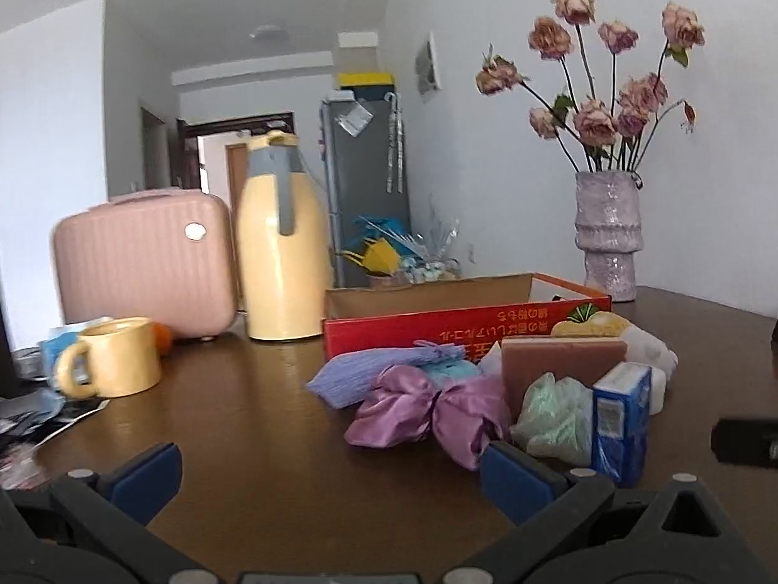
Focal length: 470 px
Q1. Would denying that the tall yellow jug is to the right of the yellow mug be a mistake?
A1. yes

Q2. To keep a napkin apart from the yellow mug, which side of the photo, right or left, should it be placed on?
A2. right

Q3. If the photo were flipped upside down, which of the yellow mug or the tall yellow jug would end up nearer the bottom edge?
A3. the tall yellow jug

